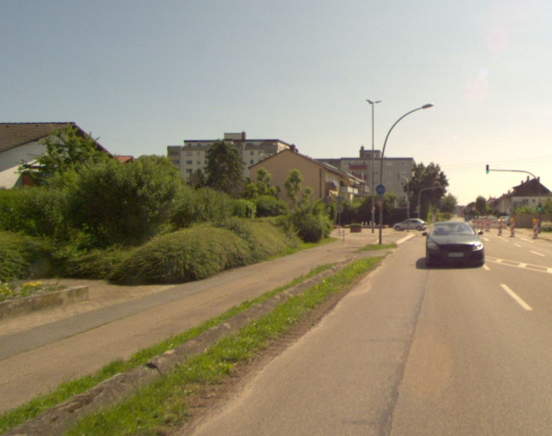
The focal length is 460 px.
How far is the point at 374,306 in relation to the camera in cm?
871

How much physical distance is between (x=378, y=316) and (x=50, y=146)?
937 inches

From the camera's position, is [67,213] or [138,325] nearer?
[138,325]

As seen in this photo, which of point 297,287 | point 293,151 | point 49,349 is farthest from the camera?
point 293,151

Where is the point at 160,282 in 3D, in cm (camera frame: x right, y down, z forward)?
(-303, 189, 1527)

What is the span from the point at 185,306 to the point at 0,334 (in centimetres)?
289

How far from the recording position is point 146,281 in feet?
45.5

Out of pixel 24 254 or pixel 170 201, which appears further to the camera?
pixel 170 201

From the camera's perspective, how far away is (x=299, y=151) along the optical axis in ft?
250

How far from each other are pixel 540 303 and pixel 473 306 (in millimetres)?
1290

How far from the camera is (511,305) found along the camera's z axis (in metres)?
7.68

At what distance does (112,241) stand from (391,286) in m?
10.1

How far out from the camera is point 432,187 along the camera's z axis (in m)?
69.4

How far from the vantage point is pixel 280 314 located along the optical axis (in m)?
7.83

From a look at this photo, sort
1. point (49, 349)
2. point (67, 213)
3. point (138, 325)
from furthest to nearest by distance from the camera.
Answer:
point (67, 213) → point (138, 325) → point (49, 349)

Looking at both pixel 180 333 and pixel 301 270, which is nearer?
pixel 180 333

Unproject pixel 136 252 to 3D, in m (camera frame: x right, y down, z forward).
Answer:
(-3.57, 1.00, 15.05)

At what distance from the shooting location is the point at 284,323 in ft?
24.0

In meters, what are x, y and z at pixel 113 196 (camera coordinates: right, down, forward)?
(-4.66, -0.68, 17.03)

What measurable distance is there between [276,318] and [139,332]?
2.38 m

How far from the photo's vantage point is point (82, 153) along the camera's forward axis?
92.7ft

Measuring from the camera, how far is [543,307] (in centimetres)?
725

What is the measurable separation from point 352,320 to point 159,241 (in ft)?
29.2
